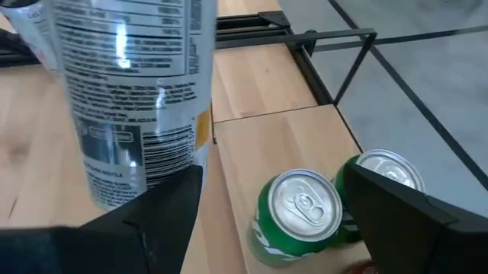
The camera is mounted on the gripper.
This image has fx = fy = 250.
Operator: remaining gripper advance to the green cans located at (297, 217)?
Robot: The green cans located at (297, 217) lies ahead of the gripper tips, along the gripper axis, by 5.3 centimeters.
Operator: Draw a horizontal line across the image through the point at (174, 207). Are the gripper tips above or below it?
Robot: In the image, the gripper tips are above the point at (174, 207).
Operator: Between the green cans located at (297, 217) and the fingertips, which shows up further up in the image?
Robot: The fingertips are further up in the image.
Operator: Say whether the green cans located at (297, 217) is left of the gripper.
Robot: no
